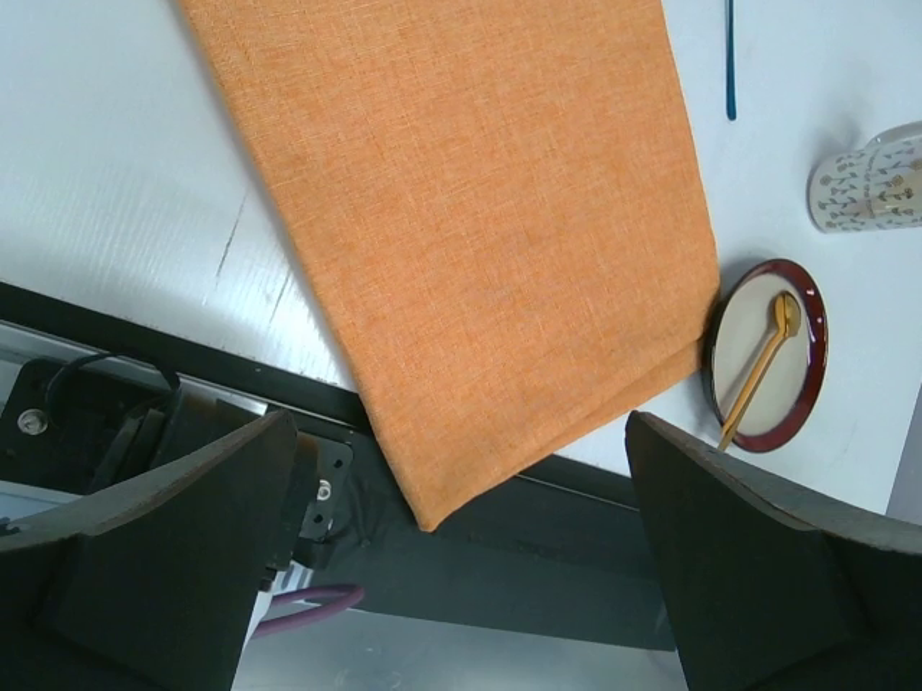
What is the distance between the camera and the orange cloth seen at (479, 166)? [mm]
422
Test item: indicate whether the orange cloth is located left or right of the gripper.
right
